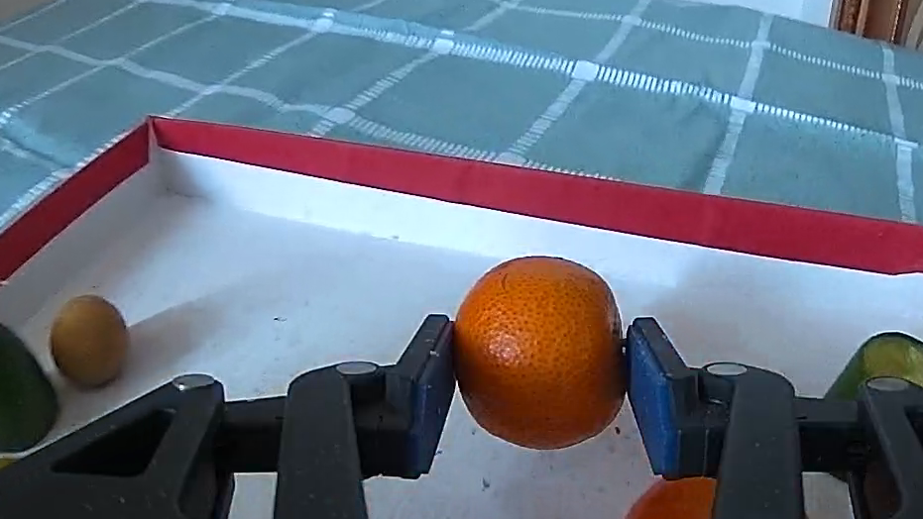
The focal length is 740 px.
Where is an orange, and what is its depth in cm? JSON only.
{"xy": [538, 353], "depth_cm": 12.0}
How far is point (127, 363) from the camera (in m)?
0.199
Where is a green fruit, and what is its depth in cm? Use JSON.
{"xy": [4, 397], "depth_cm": 15.4}
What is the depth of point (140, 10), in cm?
49.4
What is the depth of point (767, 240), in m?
0.240
